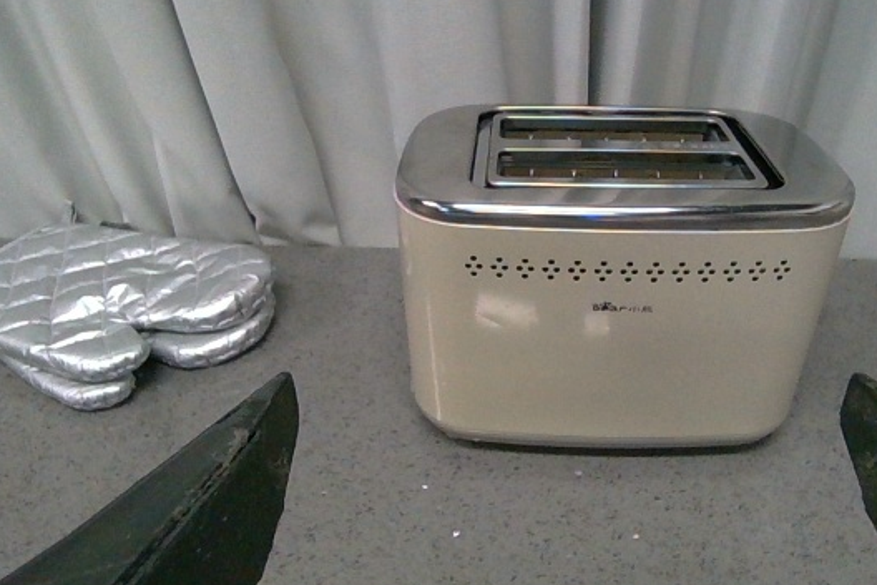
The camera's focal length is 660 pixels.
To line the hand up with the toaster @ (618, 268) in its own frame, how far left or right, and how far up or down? It's 5.2 cm to the right and 11.5 cm down.
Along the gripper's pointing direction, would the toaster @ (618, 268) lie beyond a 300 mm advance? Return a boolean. False
